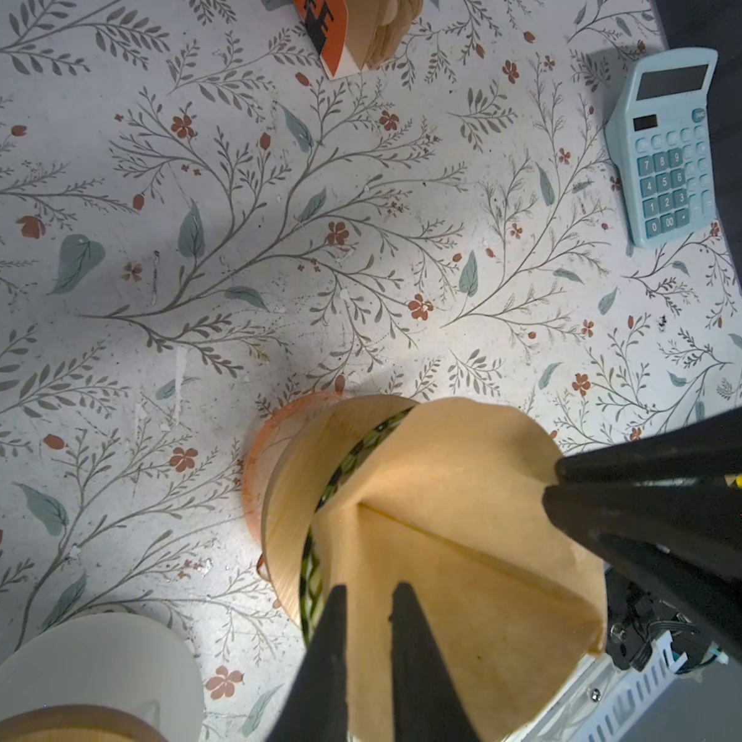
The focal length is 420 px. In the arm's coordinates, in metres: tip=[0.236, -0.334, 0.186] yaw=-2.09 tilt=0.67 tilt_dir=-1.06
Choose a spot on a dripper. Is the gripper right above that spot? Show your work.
Dripper: at (283, 520)
Going straight down, the gripper lands at: (258, 488)
Gap right in the image ≈ -0.005 m (as if seen from straight overhead; perspective puts the point's pixel right of the landing spot)
Gap up in the image ≈ 0.004 m
Image right, in the arm's axes = (cos(yaw), sin(yaw)) = (cos(-2.09), sin(-2.09)) = (-0.496, -0.868)
Image up, in the arm's axes = (-sin(yaw), cos(yaw)) = (0.868, -0.496)
Move = gap right × image right + gap up × image up = -0.005 × (-0.496, -0.868) + 0.004 × (0.868, -0.496) = (0.006, 0.002) m
Target = tip + move = (0.236, -0.334) + (0.006, 0.002) = (0.242, -0.332) m
Length of the move = √(0.006² + 0.002²) = 0.006 m
Lined up (within 0.02 m)? 0.006 < 0.02, so yes
